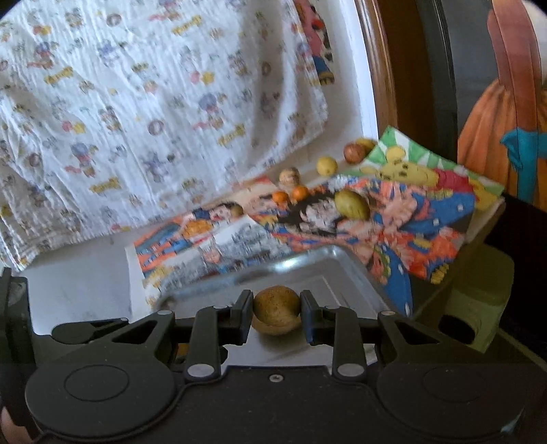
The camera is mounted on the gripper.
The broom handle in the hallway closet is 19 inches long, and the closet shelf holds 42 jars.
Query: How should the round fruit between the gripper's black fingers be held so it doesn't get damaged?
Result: Grip it gently around its middle, with just enough pressure to keep it from slipping without bruising it.
Query: distance camera the small brown round fruit at (276,307)
Result: around 12.5 cm
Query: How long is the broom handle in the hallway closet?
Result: The broom handle is 19 inches long.
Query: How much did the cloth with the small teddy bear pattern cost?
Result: I can't tell, because nothing in the photo shows its price.
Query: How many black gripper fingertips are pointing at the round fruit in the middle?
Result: There are two, one on each side of the fruit.
Query: Relative to the camera, is the spot at (244,286) nearer than the spot at (88,361)?
Result: no
